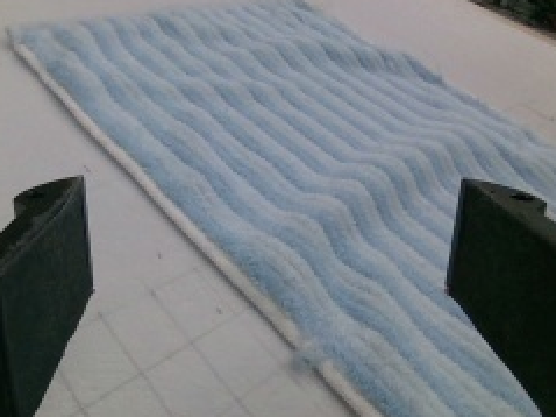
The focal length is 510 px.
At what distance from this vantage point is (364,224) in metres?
0.237

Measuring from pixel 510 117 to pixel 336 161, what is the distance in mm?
173

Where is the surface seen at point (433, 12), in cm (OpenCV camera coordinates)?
(16.0, -20.3, 53.3)

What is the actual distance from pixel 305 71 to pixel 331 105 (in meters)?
0.042

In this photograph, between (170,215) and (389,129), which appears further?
(389,129)

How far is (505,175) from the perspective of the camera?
30.9 centimetres

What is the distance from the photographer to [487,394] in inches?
7.27

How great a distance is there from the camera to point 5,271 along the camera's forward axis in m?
0.064

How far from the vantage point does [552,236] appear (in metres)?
0.081

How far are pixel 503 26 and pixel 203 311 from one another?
1.692 ft

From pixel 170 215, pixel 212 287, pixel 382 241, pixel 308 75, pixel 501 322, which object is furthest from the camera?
pixel 308 75

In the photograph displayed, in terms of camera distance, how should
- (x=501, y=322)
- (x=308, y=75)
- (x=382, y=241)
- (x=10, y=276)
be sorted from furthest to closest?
(x=308, y=75)
(x=382, y=241)
(x=501, y=322)
(x=10, y=276)

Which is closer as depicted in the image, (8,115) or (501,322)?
(501,322)

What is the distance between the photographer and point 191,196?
218mm

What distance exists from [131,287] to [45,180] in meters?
0.065

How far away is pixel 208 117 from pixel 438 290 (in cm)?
14.1

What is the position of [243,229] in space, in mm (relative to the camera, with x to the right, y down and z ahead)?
(-15, 9, 212)

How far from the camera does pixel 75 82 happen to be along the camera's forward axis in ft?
0.852

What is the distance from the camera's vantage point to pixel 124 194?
20.8 centimetres

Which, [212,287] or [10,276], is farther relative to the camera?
[212,287]

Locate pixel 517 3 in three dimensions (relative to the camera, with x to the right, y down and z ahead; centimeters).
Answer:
(144.2, -124.7, 317.2)

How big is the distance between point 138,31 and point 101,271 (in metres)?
0.208

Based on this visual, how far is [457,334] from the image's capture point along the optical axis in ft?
0.664
